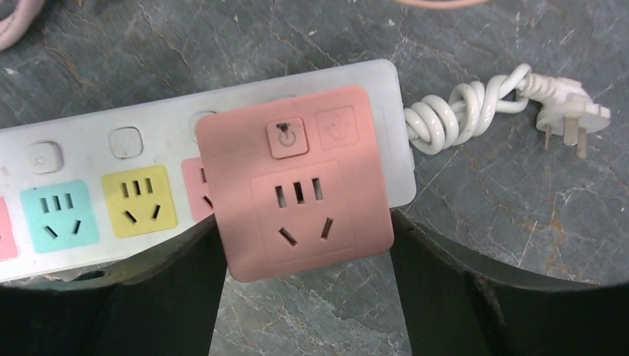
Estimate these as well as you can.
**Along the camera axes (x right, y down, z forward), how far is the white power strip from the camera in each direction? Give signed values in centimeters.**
-10.9, -0.3, 16.4

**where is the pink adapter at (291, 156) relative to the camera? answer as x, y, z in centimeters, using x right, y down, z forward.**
-0.7, -0.8, 11.0

